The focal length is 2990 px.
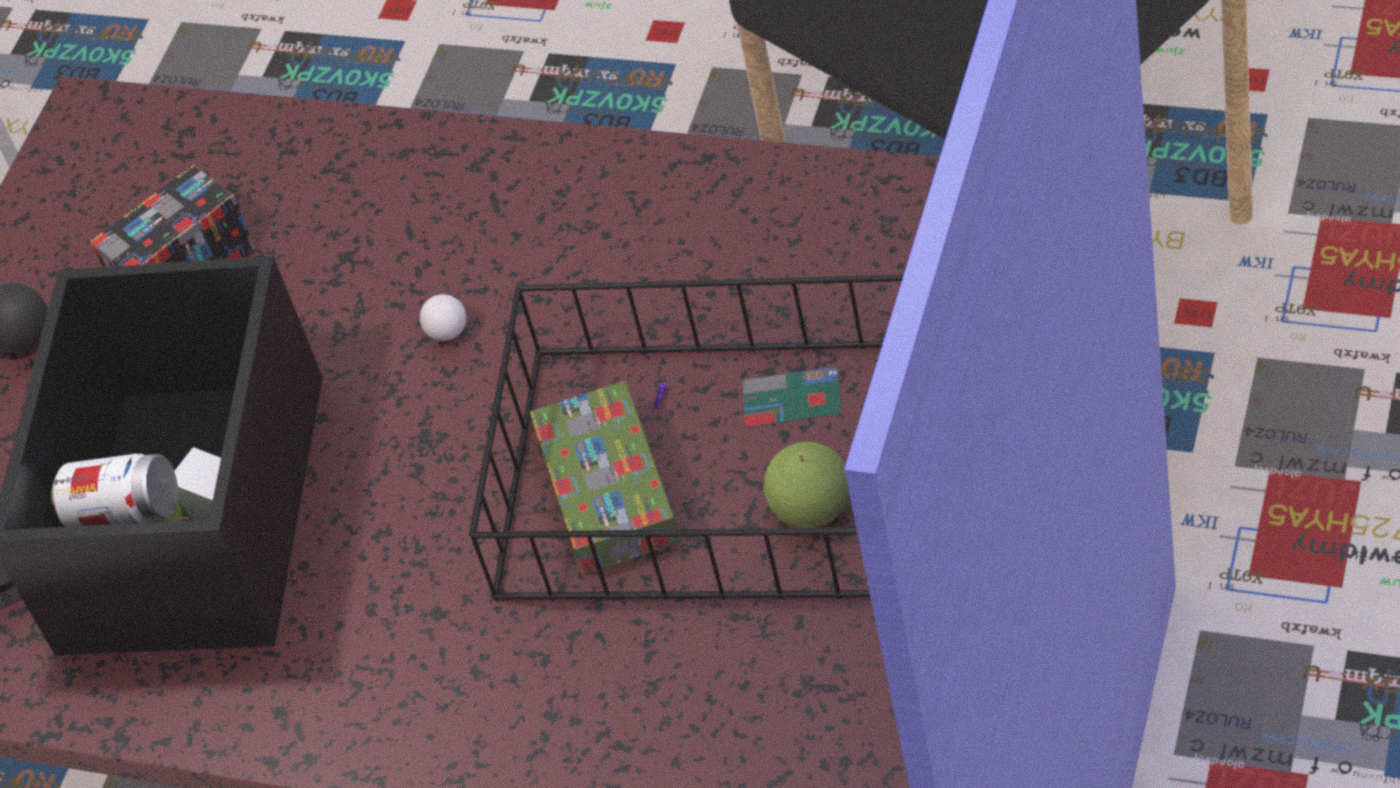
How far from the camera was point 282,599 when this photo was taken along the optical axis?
8.555ft

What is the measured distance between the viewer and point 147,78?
407.8 cm

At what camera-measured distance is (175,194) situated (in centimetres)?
283.7

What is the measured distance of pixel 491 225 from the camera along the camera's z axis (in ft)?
9.364

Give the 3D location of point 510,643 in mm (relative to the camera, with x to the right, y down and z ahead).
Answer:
(-161, 212, 2540)

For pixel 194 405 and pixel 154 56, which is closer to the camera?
pixel 194 405

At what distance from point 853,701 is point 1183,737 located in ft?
2.686

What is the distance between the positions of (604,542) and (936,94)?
834mm

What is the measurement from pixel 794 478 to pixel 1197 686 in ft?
2.791

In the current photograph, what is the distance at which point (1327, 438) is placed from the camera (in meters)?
3.375

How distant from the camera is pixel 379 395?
2.741 m

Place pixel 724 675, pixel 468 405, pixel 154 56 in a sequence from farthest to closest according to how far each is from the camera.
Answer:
pixel 154 56
pixel 468 405
pixel 724 675

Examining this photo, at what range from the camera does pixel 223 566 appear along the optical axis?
2.490m

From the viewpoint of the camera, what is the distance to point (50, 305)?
2.643m

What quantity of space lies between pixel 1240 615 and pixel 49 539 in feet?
4.495

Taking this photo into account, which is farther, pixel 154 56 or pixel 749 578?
pixel 154 56

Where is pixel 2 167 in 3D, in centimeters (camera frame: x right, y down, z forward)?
(-93.7, -30.4, 401.3)
